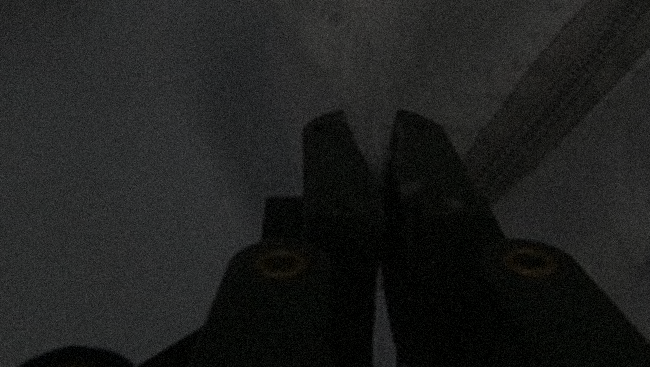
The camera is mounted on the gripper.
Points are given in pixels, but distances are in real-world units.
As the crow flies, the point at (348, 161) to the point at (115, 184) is 4.4 in.
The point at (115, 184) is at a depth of 7.2 in.
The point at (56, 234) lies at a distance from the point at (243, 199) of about 2.1 in.
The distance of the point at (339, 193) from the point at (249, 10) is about 5.4 in.
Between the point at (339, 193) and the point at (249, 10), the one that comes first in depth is the point at (339, 193).
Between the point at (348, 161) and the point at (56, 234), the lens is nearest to the point at (348, 161).
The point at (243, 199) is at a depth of 6.8 in.
